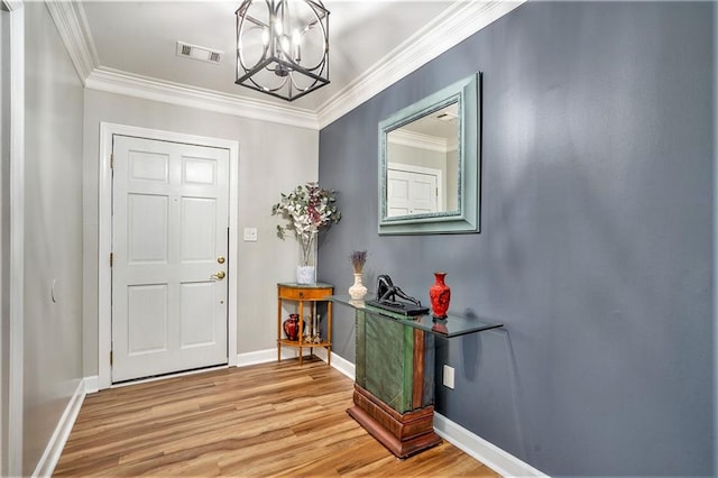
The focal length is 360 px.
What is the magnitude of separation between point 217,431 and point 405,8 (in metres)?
2.77

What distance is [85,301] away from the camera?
2766mm

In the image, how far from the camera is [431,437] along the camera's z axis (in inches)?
81.3

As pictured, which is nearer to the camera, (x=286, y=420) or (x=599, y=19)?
(x=599, y=19)

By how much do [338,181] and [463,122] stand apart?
1617 millimetres

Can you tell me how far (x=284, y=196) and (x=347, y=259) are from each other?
0.92m

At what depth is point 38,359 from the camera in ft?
5.49

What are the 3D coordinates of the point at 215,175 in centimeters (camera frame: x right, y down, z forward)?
(-132, -58, 328)

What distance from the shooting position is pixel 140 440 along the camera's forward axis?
2.11m

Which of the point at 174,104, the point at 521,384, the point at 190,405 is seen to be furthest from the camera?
the point at 174,104

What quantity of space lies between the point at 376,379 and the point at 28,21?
2.49m

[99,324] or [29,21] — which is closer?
[29,21]

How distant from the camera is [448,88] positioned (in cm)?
212

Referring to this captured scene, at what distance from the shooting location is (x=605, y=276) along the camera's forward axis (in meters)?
1.43

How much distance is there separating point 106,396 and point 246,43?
2783 millimetres

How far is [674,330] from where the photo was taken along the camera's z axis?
1241 millimetres

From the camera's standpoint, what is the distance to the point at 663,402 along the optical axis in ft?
4.17

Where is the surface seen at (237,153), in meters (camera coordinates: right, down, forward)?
(-1.15, -0.81, 3.37)

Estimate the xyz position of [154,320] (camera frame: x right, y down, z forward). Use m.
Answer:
(-1.75, 0.69, 3.04)

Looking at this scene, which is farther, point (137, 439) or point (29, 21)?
point (137, 439)

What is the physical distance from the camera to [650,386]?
4.28 ft

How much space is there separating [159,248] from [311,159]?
5.50 feet

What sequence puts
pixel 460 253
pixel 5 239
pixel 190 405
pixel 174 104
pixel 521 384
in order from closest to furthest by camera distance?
pixel 5 239
pixel 521 384
pixel 460 253
pixel 190 405
pixel 174 104
